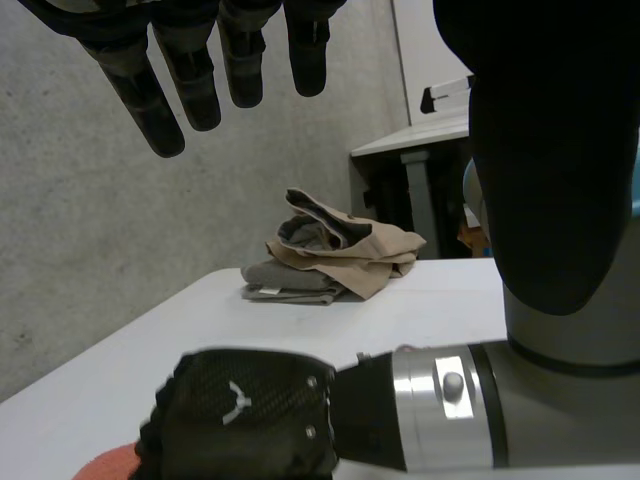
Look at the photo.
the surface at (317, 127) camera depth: 151 cm
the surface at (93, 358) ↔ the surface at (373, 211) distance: 147 cm
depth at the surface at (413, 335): 51 cm
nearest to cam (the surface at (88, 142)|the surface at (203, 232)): the surface at (88, 142)
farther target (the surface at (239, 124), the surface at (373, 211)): the surface at (373, 211)
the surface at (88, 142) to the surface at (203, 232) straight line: 33 cm
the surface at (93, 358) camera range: 67 cm
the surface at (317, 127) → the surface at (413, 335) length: 116 cm
